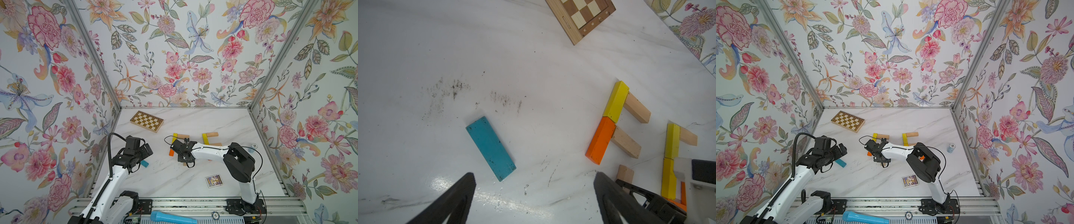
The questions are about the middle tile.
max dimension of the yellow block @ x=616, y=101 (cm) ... 9
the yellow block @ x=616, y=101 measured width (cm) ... 3
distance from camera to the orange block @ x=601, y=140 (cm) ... 25
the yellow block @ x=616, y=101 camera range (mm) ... 273
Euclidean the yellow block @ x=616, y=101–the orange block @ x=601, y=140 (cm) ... 9
